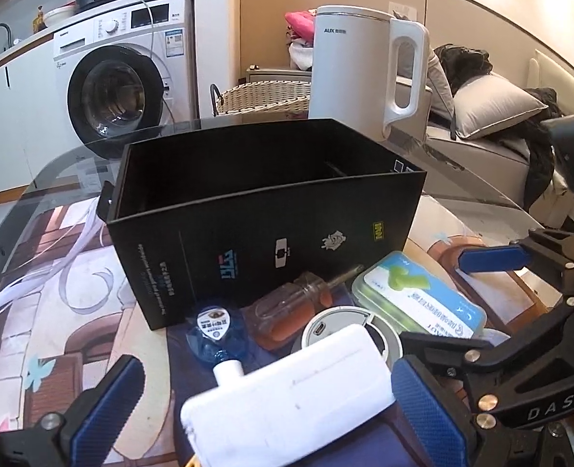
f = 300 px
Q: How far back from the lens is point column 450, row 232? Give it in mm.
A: 252 mm
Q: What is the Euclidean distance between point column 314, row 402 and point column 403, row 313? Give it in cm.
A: 7.3 cm
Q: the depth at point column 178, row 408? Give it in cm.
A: 11.5 cm
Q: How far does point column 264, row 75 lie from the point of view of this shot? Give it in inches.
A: 46.5 in
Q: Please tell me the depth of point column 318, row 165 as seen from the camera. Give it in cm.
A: 27.3 cm
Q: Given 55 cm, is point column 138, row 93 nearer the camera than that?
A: No
